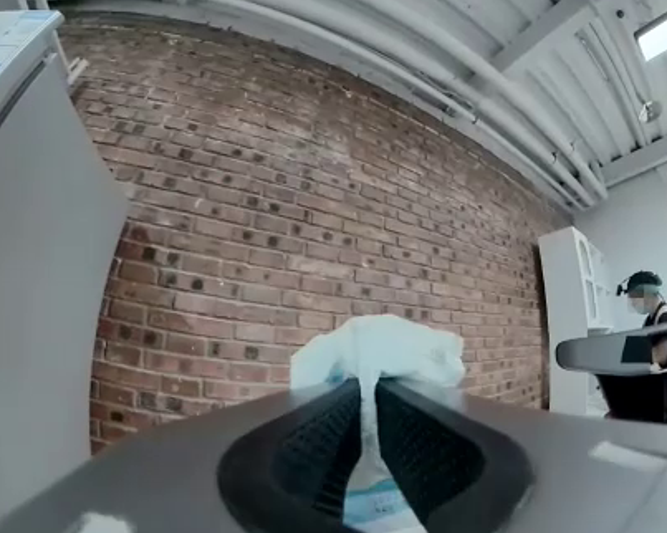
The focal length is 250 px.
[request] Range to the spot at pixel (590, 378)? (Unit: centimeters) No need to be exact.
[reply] 92
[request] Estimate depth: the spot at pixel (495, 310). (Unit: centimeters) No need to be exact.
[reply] 115
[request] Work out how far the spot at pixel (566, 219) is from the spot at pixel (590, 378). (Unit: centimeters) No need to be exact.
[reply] 188
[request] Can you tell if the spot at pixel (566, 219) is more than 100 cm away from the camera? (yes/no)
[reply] yes
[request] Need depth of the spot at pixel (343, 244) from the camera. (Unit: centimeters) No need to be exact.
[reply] 91
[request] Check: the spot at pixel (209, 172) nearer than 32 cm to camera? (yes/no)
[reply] no
